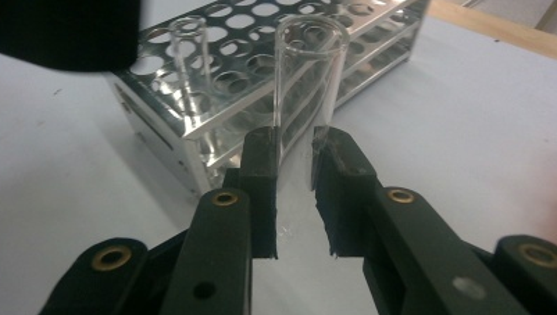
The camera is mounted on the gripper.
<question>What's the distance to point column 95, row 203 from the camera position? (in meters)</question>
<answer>0.200 m</answer>
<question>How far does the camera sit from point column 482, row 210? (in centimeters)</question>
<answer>19.5 cm</answer>
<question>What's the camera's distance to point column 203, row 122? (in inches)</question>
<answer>5.7 in</answer>
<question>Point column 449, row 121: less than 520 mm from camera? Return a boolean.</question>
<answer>true</answer>
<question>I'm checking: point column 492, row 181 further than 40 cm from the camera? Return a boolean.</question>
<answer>false</answer>
